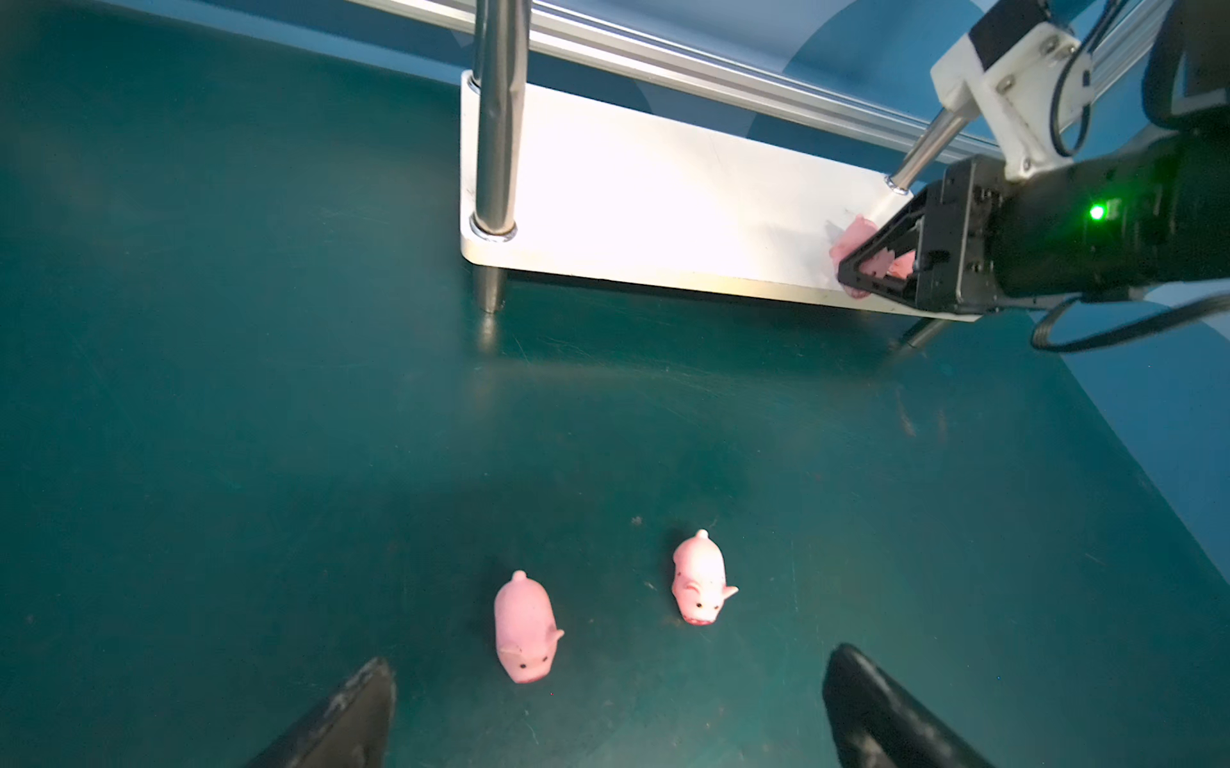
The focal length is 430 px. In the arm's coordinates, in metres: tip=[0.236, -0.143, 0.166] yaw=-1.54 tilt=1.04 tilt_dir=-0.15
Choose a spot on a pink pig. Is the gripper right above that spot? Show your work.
Pink pig: pixel (527, 635)
Spot straight below the gripper: (513, 689)
Offset right in the image ~ 0.003 m
Offset up in the image ~ 0.020 m
Image right, in the arm's axes = (cos(yaw), sin(yaw)) = (cos(-1.54), sin(-1.54)) = (0.031, -1.000)
Image up, in the arm's axes = (-sin(yaw), cos(yaw)) = (1.000, 0.031)
Move = offset right * image right + offset up * image up = 0.003 * (0.031, -1.000) + 0.020 * (1.000, 0.031) = (0.020, -0.002) m
New position = tip + move = (0.236, -0.143) + (0.020, -0.002) = (0.256, -0.145) m
Distance to move = sqrt(0.020**2 + (-0.002)**2) = 0.02010 m
Lined up (within 0.02 m)? 0.02010 >= 0.02, so no
